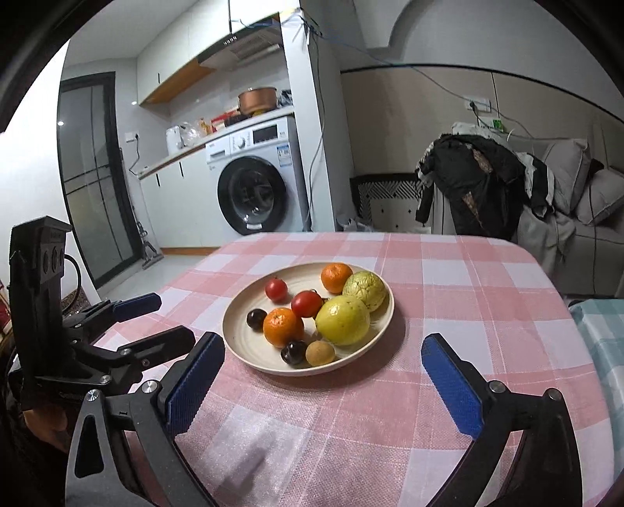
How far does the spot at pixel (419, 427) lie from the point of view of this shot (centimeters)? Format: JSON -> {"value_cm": 14.1}
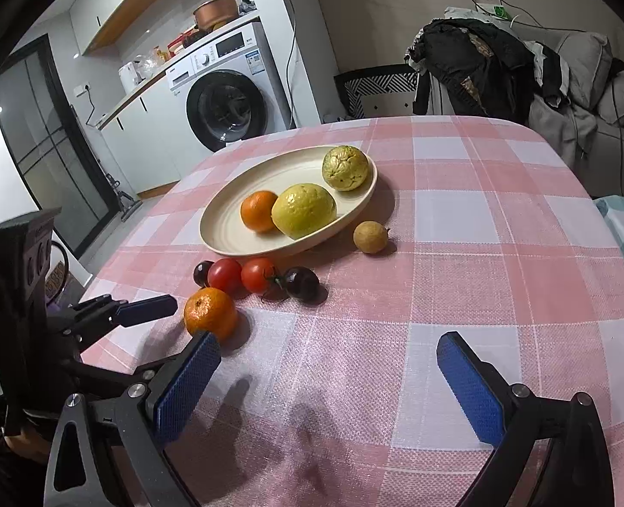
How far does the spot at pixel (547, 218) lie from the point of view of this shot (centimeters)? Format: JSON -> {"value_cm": 16.8}
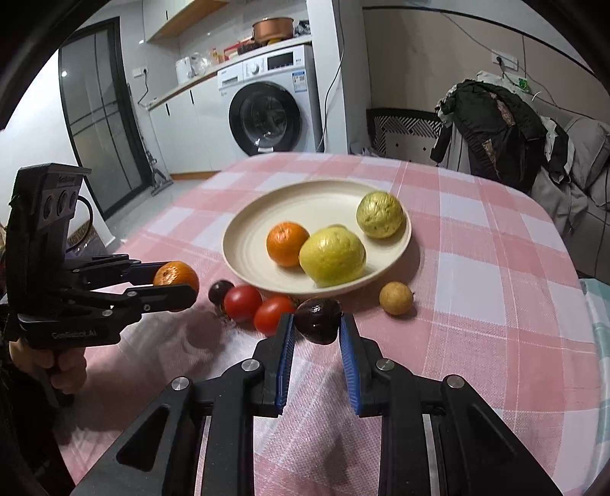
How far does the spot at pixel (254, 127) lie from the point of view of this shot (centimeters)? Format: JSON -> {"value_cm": 118.5}
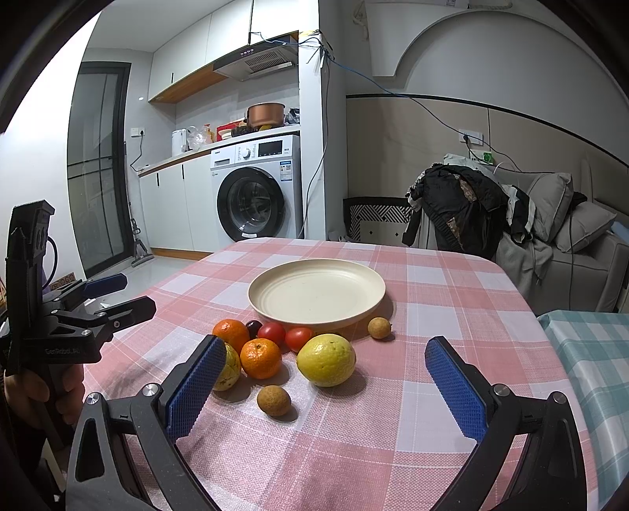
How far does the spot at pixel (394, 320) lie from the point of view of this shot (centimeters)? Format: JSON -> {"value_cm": 30.0}
